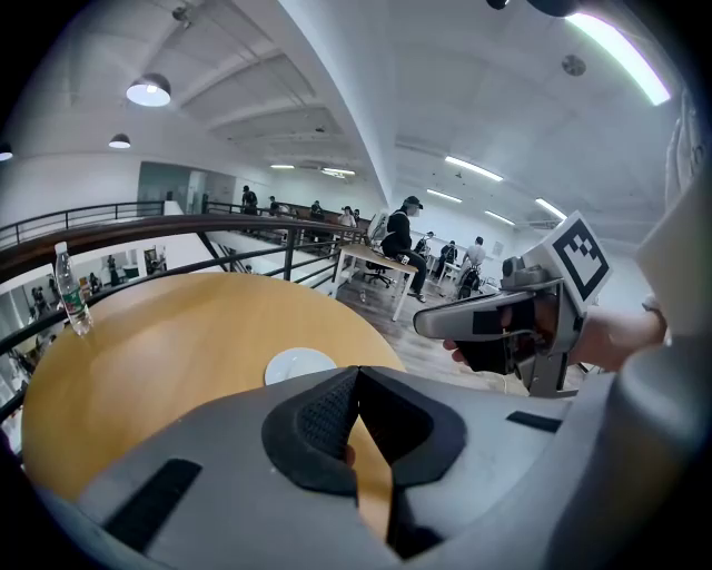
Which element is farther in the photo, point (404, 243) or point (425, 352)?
point (404, 243)

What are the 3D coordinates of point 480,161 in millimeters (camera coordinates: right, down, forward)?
(3105, -3096, 3129)

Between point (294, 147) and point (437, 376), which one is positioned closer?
point (437, 376)

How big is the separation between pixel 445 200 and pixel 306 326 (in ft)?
22.026

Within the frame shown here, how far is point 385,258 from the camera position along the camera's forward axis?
84.82 inches

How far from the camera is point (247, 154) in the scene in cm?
480.0

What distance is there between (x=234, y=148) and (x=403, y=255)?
6.966 m

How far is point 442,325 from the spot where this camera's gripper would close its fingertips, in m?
0.080

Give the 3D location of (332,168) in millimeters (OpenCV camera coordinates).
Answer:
(-935, -4275, 5475)

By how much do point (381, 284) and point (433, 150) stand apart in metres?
3.785

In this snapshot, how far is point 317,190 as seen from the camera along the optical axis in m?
6.151

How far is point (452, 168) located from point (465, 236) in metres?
2.634

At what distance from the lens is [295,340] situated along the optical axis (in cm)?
41.9

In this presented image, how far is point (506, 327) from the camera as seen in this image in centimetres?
11.1

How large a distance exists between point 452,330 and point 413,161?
5925mm

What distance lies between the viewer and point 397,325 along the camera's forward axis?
2234mm

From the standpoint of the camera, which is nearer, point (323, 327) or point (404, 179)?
point (323, 327)

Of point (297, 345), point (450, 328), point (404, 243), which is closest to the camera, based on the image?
point (450, 328)

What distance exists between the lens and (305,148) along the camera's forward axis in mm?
4729

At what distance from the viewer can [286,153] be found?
16.922 ft

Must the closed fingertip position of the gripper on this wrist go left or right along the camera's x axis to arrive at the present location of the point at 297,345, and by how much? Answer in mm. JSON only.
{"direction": "left", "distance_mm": 161}

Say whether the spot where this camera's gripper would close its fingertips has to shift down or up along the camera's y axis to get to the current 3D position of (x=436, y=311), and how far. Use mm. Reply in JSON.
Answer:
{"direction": "up", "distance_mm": 27}

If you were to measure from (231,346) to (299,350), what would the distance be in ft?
0.537

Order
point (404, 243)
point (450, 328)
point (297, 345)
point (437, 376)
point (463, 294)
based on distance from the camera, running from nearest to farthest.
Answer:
point (450, 328)
point (297, 345)
point (437, 376)
point (404, 243)
point (463, 294)

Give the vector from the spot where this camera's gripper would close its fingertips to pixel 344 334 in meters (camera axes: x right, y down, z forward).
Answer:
(-0.048, 0.101, 0.390)

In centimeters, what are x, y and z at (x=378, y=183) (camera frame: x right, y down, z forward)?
(50.0, -235.9, 356.6)

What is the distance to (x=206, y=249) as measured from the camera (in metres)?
2.704
